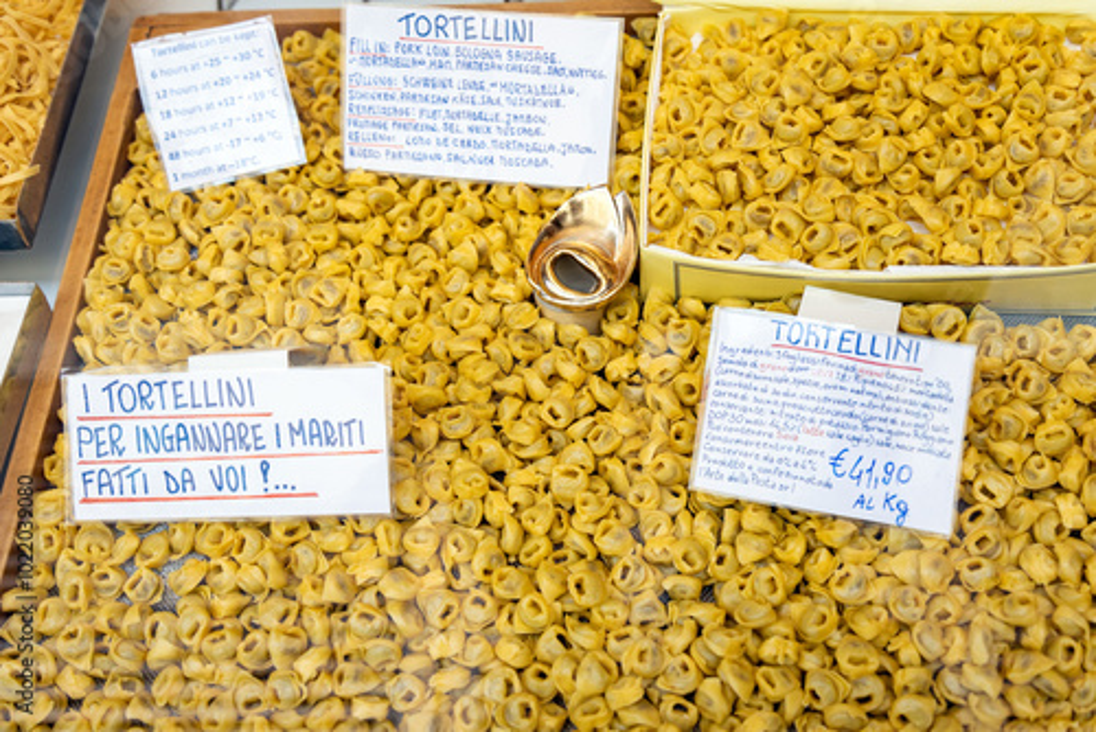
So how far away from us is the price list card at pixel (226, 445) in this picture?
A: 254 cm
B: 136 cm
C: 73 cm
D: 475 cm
C: 73 cm
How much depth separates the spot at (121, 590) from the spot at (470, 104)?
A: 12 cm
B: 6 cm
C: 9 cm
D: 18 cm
A: 12 cm
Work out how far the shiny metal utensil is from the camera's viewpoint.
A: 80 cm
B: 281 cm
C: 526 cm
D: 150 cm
A: 80 cm
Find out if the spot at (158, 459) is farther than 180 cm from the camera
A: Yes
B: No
B: No
